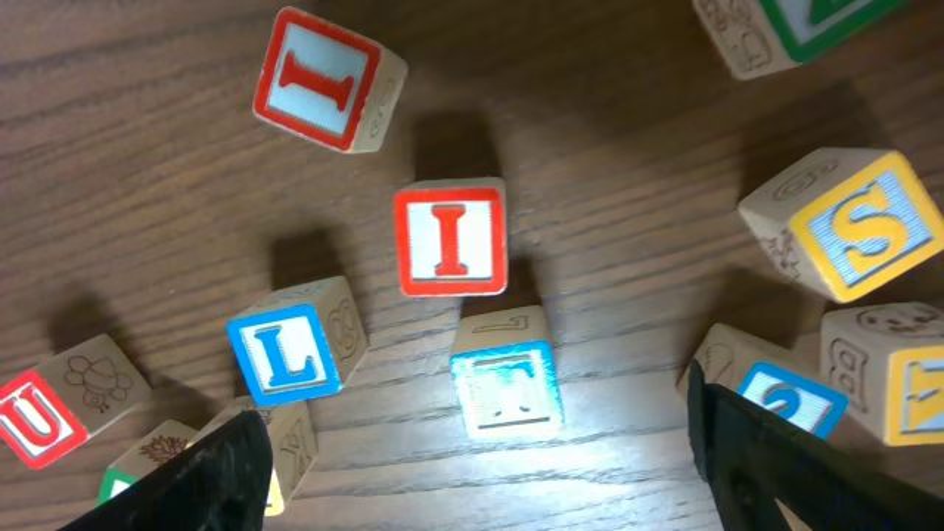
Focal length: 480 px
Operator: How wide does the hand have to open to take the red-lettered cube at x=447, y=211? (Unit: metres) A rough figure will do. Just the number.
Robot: 0.03
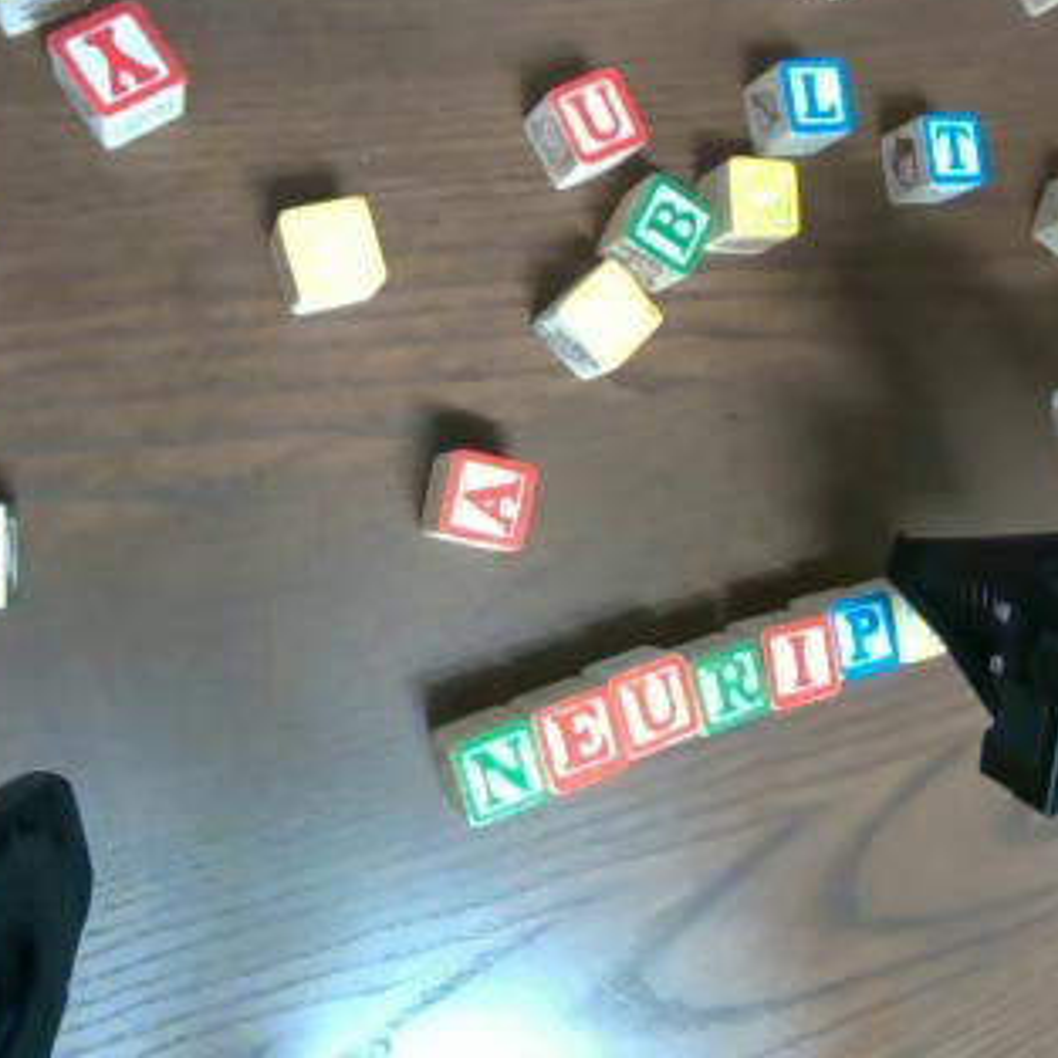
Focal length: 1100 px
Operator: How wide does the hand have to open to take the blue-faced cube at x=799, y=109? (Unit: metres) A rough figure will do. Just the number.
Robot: 0.04
